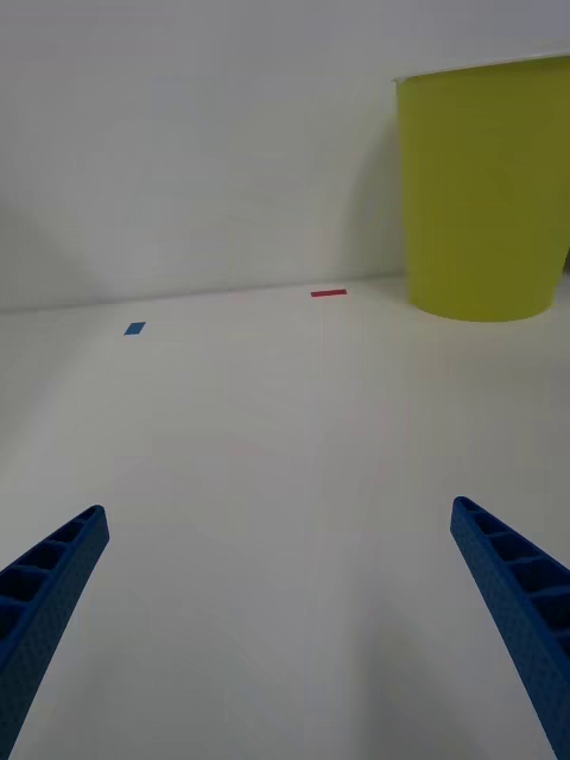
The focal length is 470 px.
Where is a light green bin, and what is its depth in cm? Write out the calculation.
Location: (486, 190)
Edges: (483, 67), (483, 321)
Span in pixels = 321 - 67 = 254 px
True span ≈ 22.9 cm
Distance from the camera = focal length × true span / span in pixels = 470 × 22.9 / 254 = 42.4 cm
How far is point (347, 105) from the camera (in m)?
0.534
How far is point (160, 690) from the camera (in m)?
0.196
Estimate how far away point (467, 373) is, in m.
0.403
